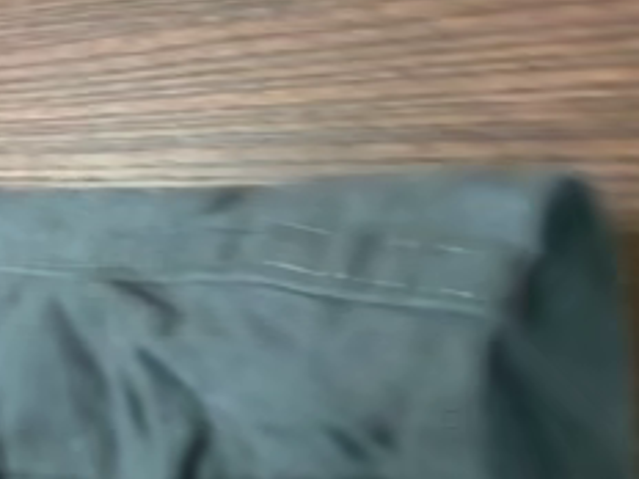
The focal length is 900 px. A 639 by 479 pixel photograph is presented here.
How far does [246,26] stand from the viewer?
180mm

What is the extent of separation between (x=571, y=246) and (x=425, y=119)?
1.74 inches

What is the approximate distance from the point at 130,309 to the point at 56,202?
42 millimetres

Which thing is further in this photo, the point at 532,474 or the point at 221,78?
the point at 221,78

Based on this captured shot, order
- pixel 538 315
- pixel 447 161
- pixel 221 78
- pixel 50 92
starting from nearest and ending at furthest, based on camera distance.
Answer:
pixel 538 315, pixel 447 161, pixel 221 78, pixel 50 92

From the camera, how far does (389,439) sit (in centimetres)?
12.5

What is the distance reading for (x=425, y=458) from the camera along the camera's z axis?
12.2cm

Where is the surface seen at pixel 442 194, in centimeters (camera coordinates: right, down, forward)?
(1.7, -0.6, 12.8)

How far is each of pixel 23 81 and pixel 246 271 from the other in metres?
0.10

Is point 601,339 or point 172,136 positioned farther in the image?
point 172,136

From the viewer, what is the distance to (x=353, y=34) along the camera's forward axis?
167mm

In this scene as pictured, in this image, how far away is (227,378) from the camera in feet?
0.46

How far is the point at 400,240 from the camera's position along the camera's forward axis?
128 mm

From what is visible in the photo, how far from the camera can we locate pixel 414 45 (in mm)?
160

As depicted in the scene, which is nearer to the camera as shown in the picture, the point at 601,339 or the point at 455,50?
the point at 601,339

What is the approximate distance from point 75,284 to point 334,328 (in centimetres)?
6.0

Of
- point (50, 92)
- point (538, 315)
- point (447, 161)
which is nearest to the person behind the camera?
point (538, 315)

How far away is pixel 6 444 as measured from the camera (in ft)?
0.55

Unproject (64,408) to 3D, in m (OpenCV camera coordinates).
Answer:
(-0.047, 0.031, 0.161)

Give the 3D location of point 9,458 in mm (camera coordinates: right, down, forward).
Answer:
(-60, 42, 165)

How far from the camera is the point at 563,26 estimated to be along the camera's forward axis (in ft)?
0.49

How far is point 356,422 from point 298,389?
0.035 ft

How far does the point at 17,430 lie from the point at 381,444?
0.256 ft
